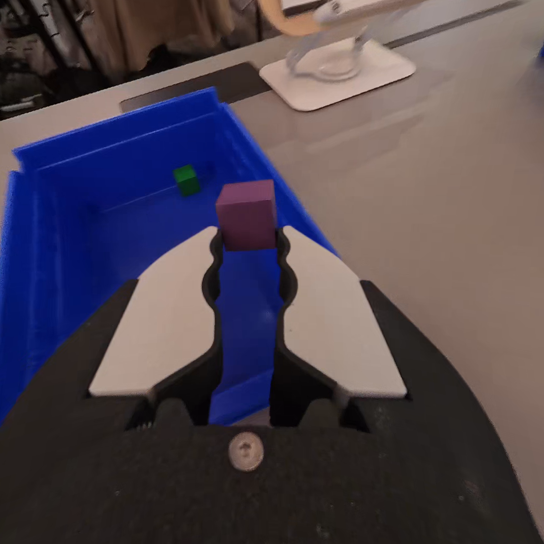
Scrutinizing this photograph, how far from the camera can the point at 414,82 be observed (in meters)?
0.46

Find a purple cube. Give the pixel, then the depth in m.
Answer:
(246,215), 0.123 m

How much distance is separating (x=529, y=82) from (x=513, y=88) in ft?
0.10

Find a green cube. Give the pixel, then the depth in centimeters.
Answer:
[186,180], 33.4 centimeters

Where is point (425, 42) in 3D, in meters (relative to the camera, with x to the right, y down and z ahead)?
(0.277, -0.422, 0.522)

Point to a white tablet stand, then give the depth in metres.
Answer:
(338, 72), 0.466 metres

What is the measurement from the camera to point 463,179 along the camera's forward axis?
1.161 feet

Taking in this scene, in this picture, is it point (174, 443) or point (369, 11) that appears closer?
point (174, 443)

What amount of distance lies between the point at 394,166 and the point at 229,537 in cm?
40.1

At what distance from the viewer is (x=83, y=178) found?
0.30m

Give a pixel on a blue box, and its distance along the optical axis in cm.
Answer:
[30,242], 22.6 cm

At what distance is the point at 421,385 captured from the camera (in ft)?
0.22

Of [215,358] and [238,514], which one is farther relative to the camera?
[215,358]

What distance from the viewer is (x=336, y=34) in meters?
0.56

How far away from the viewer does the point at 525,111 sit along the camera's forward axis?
41.1cm

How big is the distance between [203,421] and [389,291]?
19.9 centimetres

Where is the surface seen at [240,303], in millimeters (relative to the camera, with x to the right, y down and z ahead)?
(-33, 29, 281)

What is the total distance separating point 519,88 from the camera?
43.8 cm

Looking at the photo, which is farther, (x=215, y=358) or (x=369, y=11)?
(x=369, y=11)

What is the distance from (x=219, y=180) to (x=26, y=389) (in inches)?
13.29

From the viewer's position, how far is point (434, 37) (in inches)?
20.84
